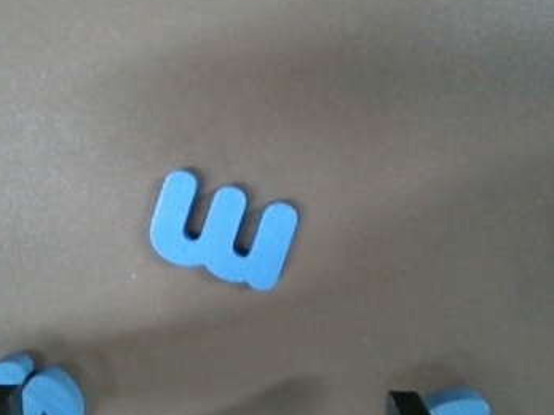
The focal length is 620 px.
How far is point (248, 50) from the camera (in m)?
0.166
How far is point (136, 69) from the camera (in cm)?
16.7
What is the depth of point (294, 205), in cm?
17.1
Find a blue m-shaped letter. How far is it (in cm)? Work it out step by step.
Location: (213, 248)
Edge pixels: (209, 270), (235, 188)
Span in the image = √((235 − 209)² + (270 − 188)²) = 86 px
True span ≈ 2.3 cm
Depth = focal length × true span / span in the image = 620 × 2.3 / 86 = 16.6 cm
